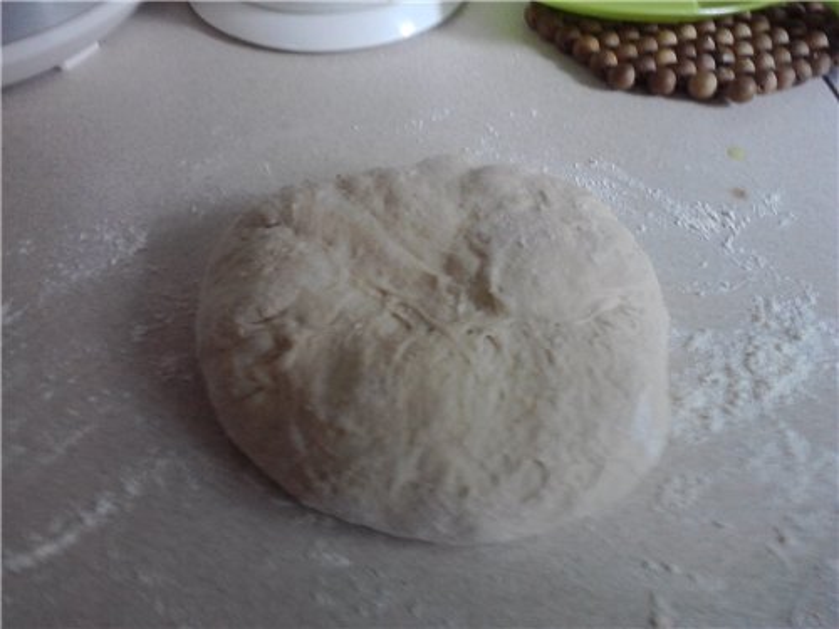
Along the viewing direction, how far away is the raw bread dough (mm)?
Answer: Roughly 613 millimeters.
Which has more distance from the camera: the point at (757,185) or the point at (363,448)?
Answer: Looks like the point at (757,185).
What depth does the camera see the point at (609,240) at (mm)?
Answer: 663 millimeters.
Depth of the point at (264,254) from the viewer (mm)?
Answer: I'd estimate 655 millimeters.
